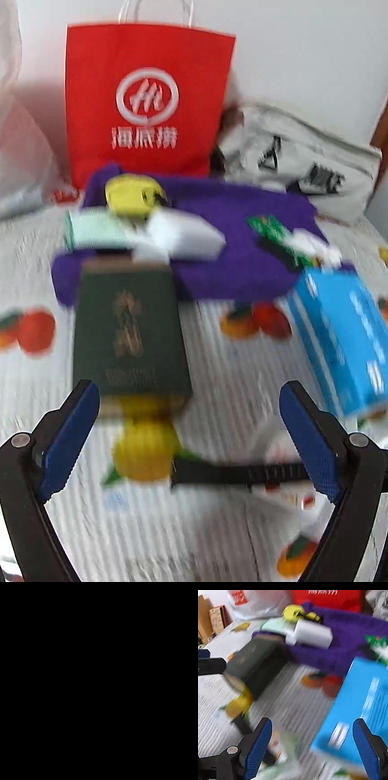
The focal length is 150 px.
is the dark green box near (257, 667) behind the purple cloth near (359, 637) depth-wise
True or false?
false
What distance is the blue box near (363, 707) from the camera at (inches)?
about 6.5 inches
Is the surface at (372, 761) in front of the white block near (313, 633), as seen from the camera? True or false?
true
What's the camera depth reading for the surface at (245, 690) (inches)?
about 10.5 inches
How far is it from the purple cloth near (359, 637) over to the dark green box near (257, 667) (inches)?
about 9.8 inches
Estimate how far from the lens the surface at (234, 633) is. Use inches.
about 19.6 inches
